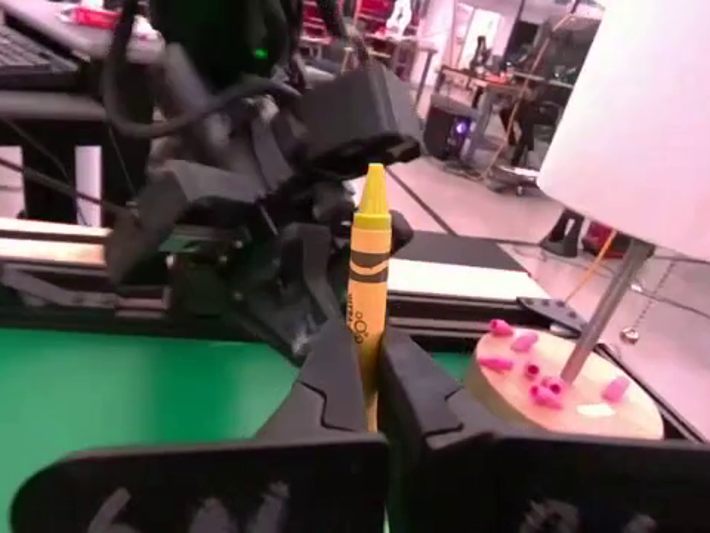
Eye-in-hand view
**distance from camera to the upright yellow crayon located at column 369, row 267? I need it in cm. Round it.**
Estimated at 10 cm.

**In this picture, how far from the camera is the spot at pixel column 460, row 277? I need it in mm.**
Maybe 545 mm.

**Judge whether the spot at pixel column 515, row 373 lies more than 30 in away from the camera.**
no

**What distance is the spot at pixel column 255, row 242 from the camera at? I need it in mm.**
The depth is 223 mm.

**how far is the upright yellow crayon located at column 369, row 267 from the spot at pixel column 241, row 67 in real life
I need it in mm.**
Estimated: 172 mm.

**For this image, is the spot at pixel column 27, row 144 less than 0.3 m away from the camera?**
no

